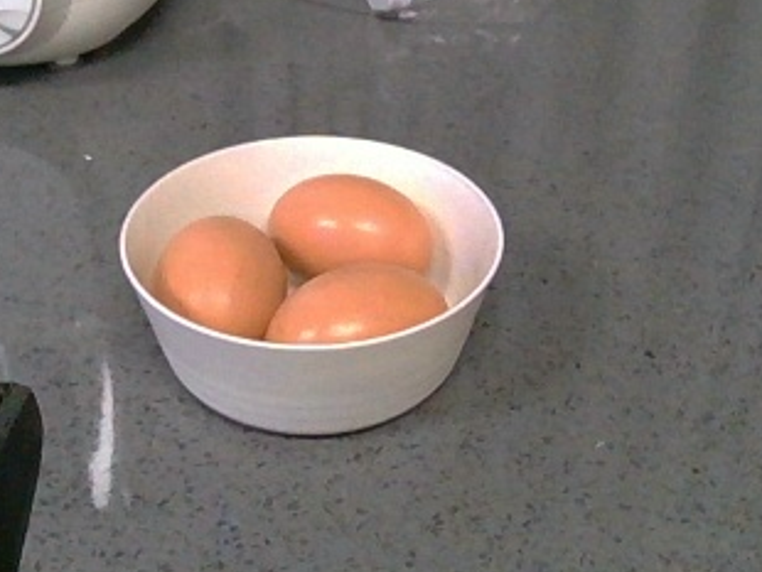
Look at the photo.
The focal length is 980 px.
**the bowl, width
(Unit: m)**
It's about 0.110 meters across.

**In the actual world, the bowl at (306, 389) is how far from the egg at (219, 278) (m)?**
They're about 0.047 meters apart.

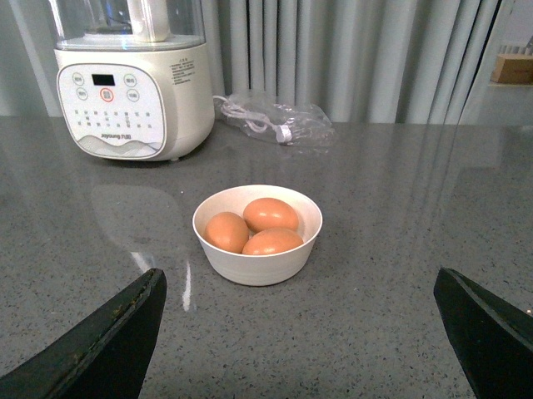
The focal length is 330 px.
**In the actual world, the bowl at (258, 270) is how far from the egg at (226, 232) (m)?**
They're about 0.048 meters apart.

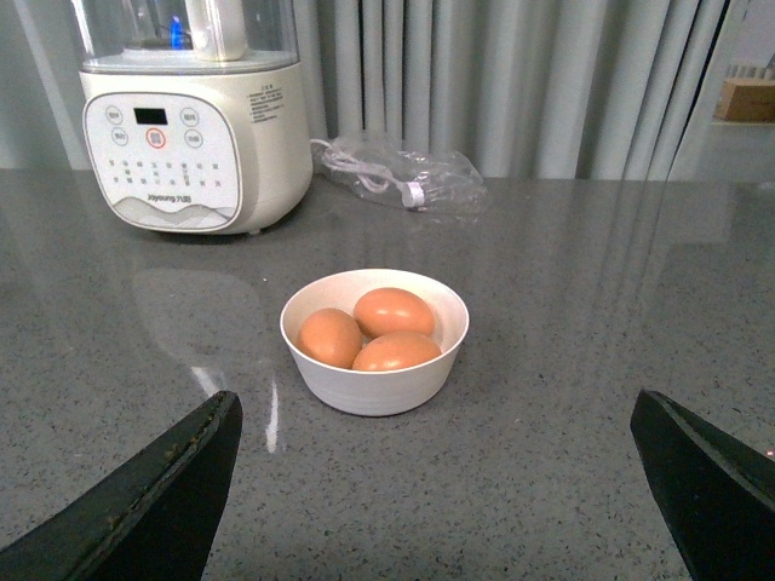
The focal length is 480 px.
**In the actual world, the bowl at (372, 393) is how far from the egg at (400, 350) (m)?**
They're about 0.030 meters apart.

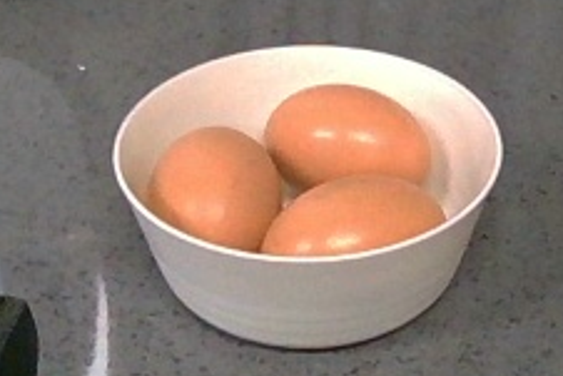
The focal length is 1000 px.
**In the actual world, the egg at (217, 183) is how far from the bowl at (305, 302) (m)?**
They're about 0.049 meters apart.

